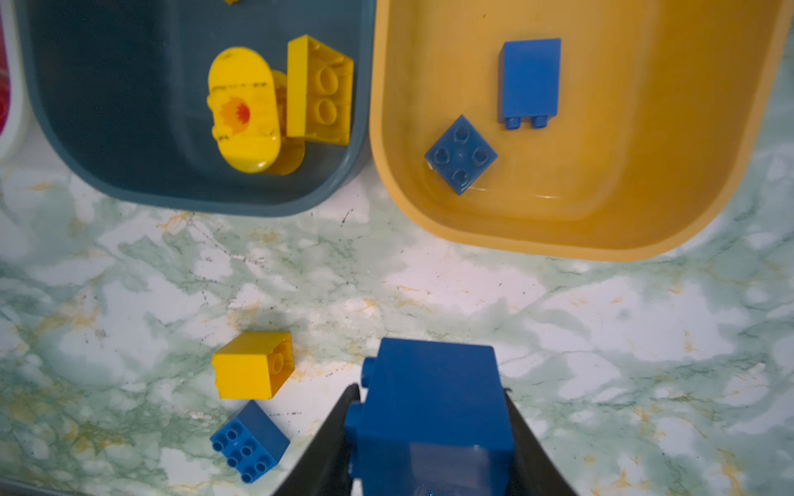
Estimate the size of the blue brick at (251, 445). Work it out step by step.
True size ≈ 4.9 cm
Edge pixels: (228, 419), (271, 468)
Size in the image = √((271 − 228)² + (468 − 419)²) = 65 px
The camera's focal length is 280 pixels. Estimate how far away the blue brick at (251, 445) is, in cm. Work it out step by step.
Distance from the camera = focal length × true size / size in the image = 280 × 4.9 / 65 = 21.1 cm
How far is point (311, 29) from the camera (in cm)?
17.7
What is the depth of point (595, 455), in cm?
21.7
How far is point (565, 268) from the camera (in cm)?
19.6
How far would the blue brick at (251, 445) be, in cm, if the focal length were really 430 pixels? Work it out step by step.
Distance from the camera = focal length × true size / size in the image = 430 × 4.9 / 65 = 32.4 cm
